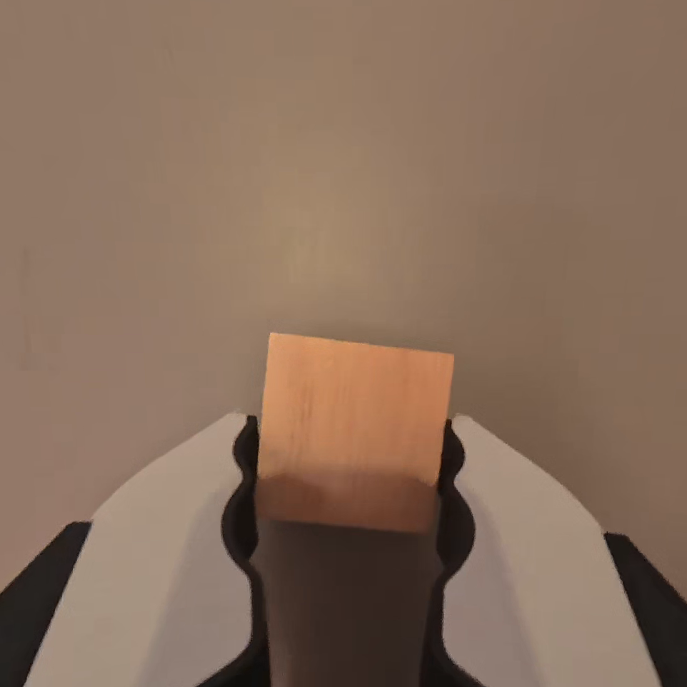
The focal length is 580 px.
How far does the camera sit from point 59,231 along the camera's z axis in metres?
0.17

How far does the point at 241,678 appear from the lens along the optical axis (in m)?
0.06

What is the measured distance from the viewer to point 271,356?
120 millimetres

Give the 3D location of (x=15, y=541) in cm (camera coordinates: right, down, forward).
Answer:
(-9.6, 5.9, 16.1)

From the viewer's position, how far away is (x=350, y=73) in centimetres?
17.9

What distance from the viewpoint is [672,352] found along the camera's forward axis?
0.17m

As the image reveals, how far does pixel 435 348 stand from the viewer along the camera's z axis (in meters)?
0.17

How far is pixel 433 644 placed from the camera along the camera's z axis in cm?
6.7

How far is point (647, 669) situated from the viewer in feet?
0.21

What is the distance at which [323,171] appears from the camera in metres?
0.18

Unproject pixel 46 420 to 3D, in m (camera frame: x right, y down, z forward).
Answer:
(-0.085, 0.024, 0.166)

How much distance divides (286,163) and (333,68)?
28mm

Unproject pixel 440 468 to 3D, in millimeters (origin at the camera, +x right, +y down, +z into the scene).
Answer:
(21, 28, 122)
